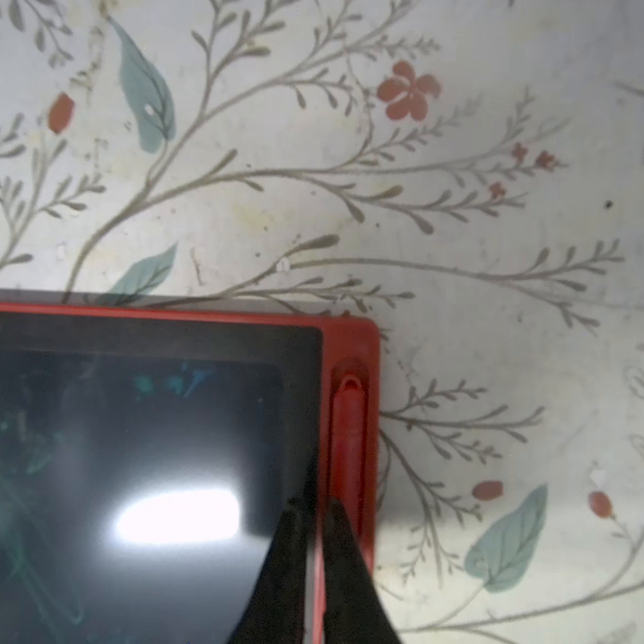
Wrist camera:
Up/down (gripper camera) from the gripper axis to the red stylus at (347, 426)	Up.
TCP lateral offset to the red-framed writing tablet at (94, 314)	6 cm left.
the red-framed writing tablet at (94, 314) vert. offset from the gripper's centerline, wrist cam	4 cm up.
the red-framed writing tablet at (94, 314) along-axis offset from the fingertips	3 cm.
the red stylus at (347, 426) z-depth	10 cm.
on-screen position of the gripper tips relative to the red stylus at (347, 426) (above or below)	Below.
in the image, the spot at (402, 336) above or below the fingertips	Above.
